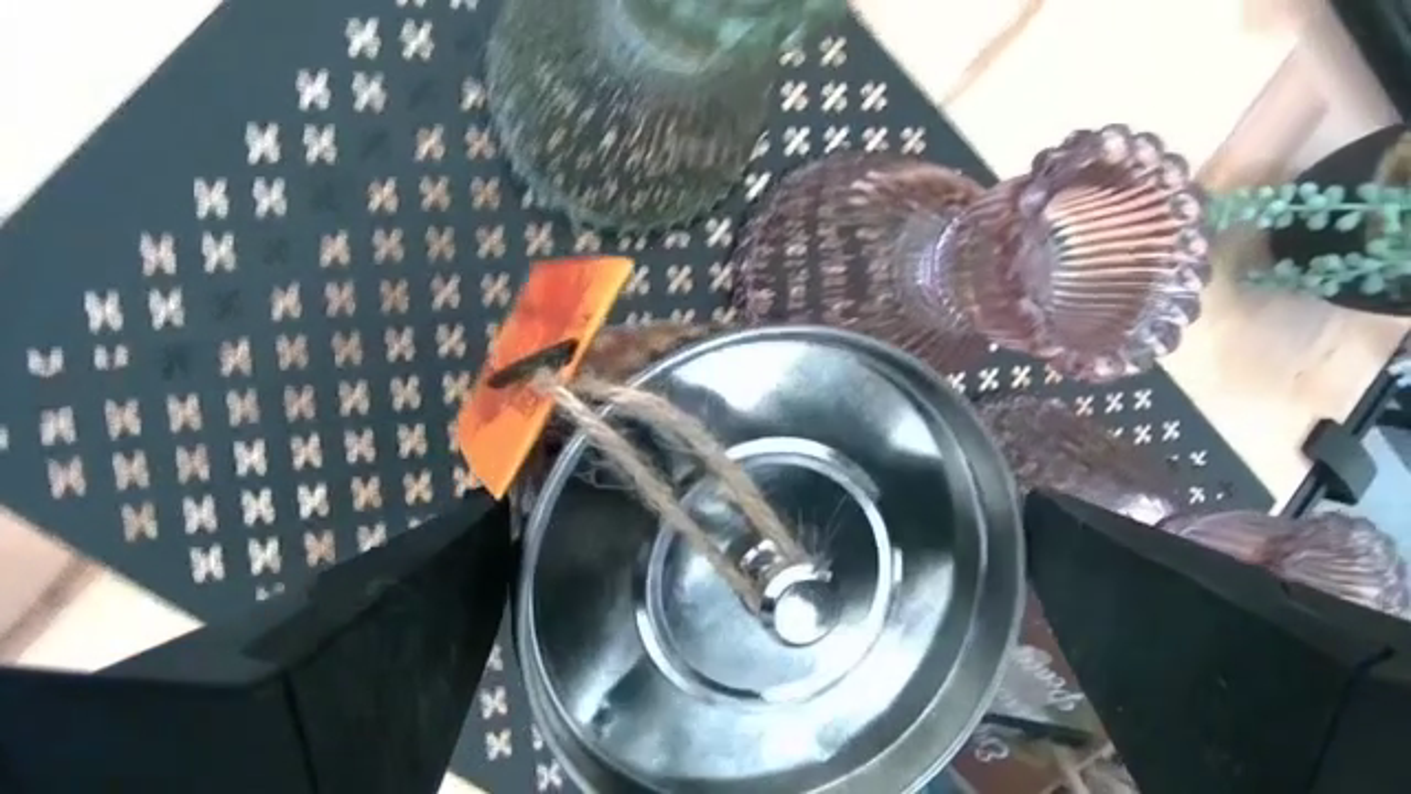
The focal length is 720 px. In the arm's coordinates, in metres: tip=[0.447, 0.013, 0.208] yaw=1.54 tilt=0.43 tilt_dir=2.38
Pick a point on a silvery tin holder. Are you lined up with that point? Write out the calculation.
Silvery tin holder: at (816, 695)
Where the gripper would land: (777, 528)
Offset right in the picture ≈ 0.003 m
Offset up in the picture ≈ -0.023 m
Picture right, in the arm's axes = (cos(yaw), sin(yaw)) = (cos(1.54), sin(1.54)) = (0.031, 1.000)
Picture up, in the arm's axes = (-sin(yaw), cos(yaw)) = (-1.000, 0.031)
Move = offset right × picture right + offset up × picture up = 0.003 × (0.031, 1.000) + (-0.023) × (-1.000, 0.031) = (0.023, 0.002) m
Target = tip + move = (0.447, 0.013) + (0.023, 0.002) = (0.470, 0.015) m
Distance to move = √(0.023² + 0.002²) = 0.023 m
Lined up (within 0.02 m)? 0.023 ≥ 0.02, so no
